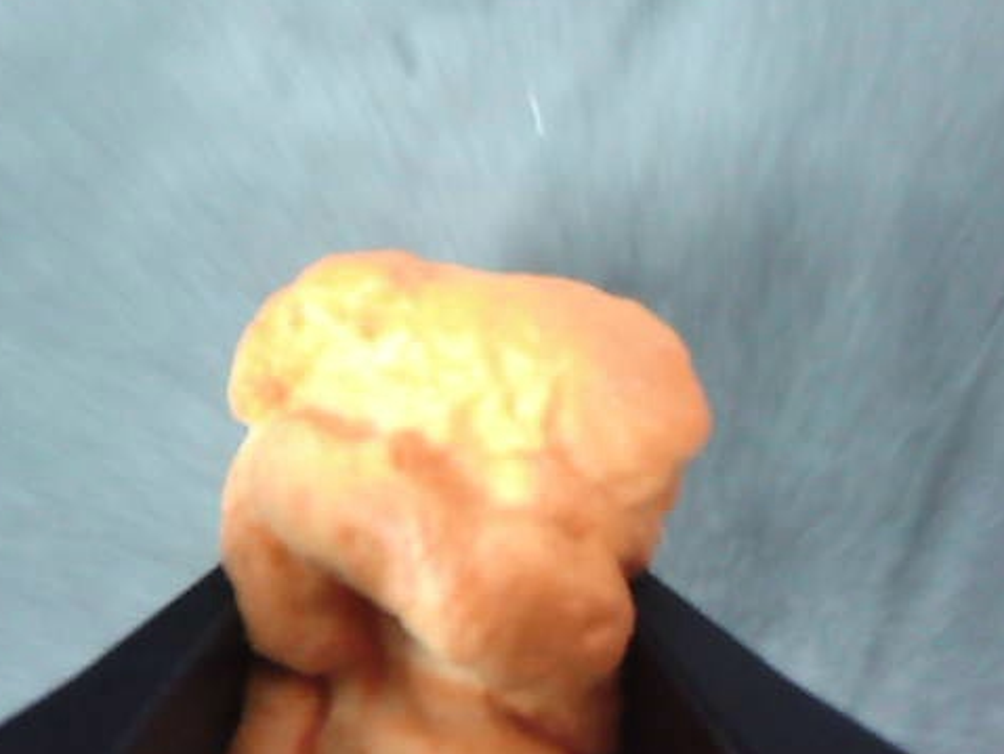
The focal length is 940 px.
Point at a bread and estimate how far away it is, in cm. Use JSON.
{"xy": [454, 479], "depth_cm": 8.7}
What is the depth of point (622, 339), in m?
0.096
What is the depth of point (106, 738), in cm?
7.7
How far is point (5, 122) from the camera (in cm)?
21.7
